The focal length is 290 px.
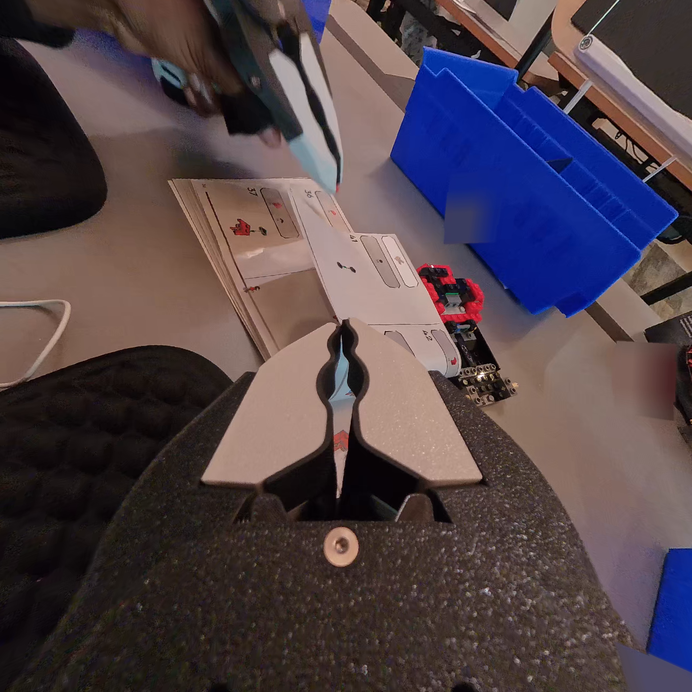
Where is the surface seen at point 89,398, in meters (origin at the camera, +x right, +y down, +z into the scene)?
(-0.113, 0.023, 0.128)

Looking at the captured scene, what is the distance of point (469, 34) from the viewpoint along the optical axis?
4.622 ft

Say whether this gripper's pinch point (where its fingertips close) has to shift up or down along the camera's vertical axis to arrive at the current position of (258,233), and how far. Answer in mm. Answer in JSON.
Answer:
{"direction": "up", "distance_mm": 80}

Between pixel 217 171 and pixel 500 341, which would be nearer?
pixel 217 171

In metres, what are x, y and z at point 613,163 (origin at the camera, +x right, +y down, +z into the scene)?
(0.331, -0.225, 0.359)

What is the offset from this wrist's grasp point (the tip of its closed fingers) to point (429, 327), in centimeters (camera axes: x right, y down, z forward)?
(6.2, -0.4, 7.0)

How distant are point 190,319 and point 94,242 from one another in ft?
0.247

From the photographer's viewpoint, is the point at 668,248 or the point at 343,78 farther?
the point at 668,248

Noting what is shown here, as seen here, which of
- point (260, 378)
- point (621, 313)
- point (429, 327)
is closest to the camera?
point (260, 378)

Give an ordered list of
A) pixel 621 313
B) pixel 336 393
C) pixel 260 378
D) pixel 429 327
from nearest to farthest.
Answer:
pixel 260 378 → pixel 336 393 → pixel 429 327 → pixel 621 313

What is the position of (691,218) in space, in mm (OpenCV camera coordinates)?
(1309, -482, 1101)

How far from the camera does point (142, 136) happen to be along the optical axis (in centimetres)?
23.1

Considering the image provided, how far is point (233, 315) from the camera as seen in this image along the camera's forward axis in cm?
19.1

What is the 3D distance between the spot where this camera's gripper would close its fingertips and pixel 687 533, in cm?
37.8

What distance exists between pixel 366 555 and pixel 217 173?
28.8 centimetres

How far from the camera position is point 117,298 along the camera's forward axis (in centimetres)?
16.9

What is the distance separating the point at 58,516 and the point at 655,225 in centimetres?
57.9

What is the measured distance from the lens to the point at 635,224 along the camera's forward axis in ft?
1.190

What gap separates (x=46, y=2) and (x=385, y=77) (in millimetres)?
487

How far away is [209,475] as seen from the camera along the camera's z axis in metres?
0.065

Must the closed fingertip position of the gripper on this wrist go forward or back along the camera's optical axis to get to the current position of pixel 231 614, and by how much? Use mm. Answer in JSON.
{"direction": "back", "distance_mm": 101}

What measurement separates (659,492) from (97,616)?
0.417 meters

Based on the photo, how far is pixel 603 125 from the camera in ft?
4.510

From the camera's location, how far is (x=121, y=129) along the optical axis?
0.226 metres

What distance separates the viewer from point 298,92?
0.615 ft

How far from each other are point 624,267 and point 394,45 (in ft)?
2.190

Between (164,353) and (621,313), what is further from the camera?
(621,313)
